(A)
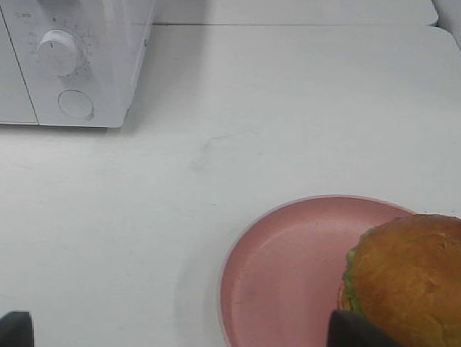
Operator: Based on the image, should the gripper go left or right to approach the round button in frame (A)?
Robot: left
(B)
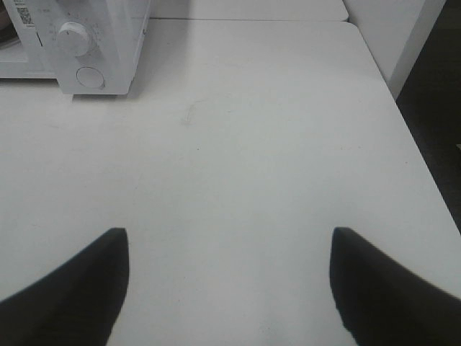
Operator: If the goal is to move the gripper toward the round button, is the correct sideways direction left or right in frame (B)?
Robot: left
